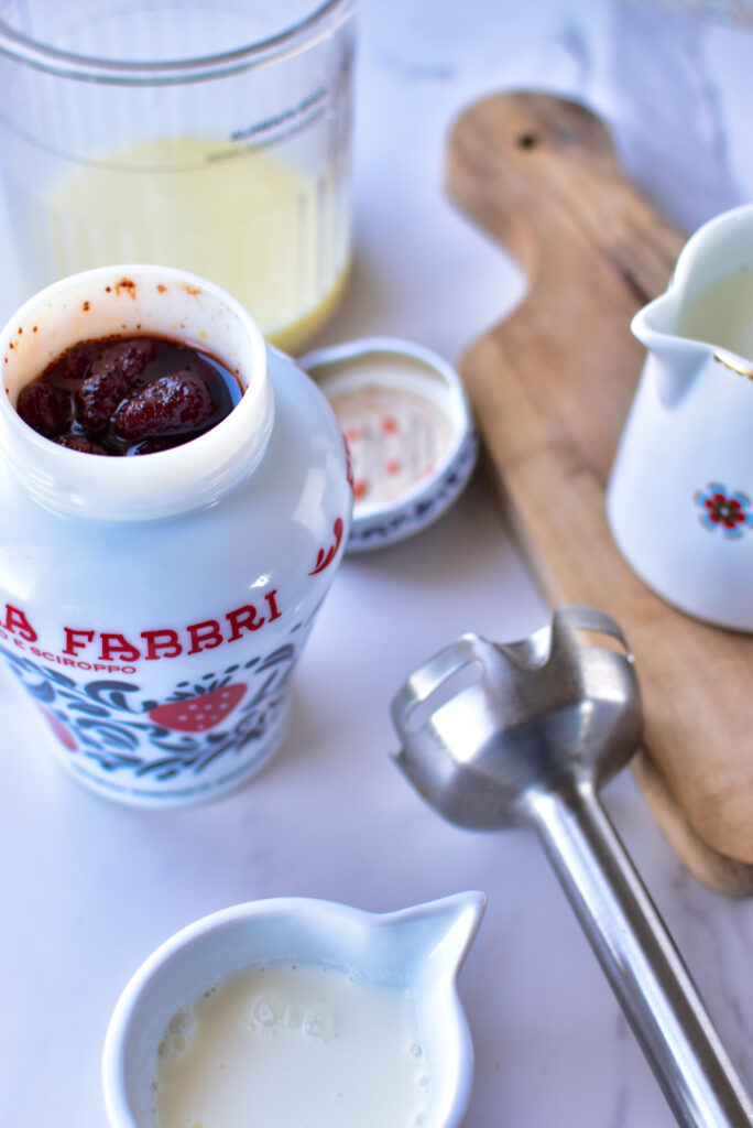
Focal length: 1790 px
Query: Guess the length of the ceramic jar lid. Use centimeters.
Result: About 6.0 cm.
